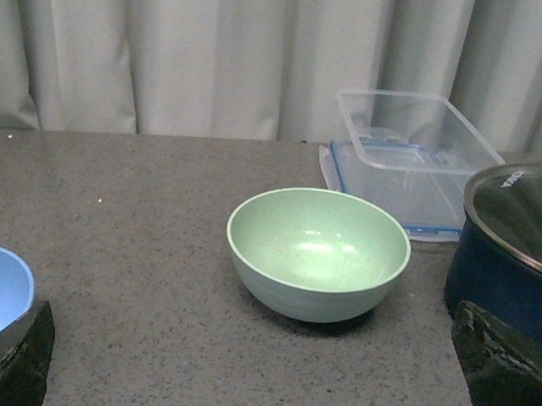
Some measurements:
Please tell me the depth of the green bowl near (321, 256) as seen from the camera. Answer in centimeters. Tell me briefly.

Roughly 42.2 centimeters.

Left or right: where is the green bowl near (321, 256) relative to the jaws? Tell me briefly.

Confirmed: right.

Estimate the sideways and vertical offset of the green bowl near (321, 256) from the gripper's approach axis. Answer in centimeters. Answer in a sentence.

It's 9.3 centimeters right and 18.1 centimeters down in the gripper's frame.

